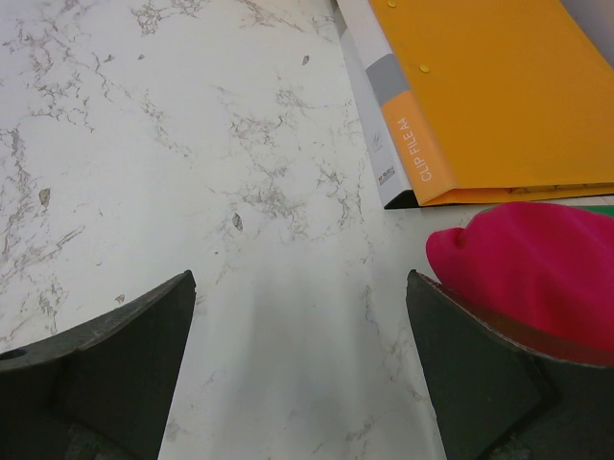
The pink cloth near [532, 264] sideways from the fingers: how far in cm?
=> right: 7.8 centimetres
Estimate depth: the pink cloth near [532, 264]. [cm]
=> 12.5 centimetres
